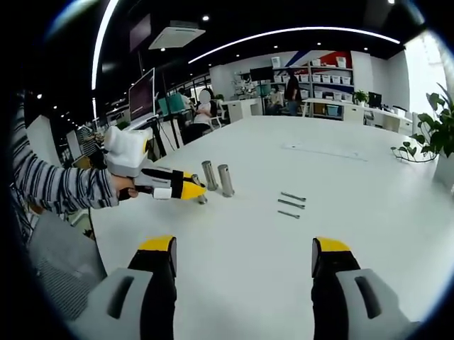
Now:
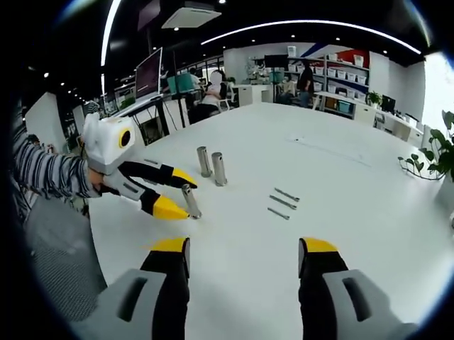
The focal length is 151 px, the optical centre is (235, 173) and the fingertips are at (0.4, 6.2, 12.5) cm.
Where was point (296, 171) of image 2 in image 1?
[298, 175]
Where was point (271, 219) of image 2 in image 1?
[282, 220]
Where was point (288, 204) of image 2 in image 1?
[296, 205]
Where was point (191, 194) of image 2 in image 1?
[205, 204]
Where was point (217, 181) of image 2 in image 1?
[224, 193]
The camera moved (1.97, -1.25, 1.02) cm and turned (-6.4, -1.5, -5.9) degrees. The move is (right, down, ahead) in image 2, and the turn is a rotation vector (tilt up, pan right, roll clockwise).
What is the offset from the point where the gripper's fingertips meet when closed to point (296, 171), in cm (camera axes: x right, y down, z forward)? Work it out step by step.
Same point in image 1: (298, 175)
Lens distortion: small
Corrected for the turn = (298, 175) rotated by (6.4, 1.5, 5.9) degrees = (303, 165)
Shift in x = 303 − 296 = 7 px, too small to triangulate
Depth ≈ 30.9 cm
Right of the camera ≈ 13.3 cm
Down from the camera ≈ -0.3 cm
From the fingertips = (right, down, depth) − fingertips = (13.3, -0.3, 30.9) − (0.4, 6.2, 12.5) = (12.9, -6.5, 18.4) cm
Would closing now pinch that exact spot? no
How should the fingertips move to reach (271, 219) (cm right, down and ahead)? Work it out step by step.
Same point in image 1: (282, 220)
Lens distortion: too large to triangulate
Depth ≈ 21.8 cm
Right of the camera ≈ 5.5 cm
Down from the camera ≈ 7.0 cm
From the fingertips = (right, down, depth) − fingertips = (5.5, 7.0, 21.8) − (0.4, 6.2, 12.5) = (5.1, 0.8, 9.3) cm
Would closing now pinch that exact spot? no
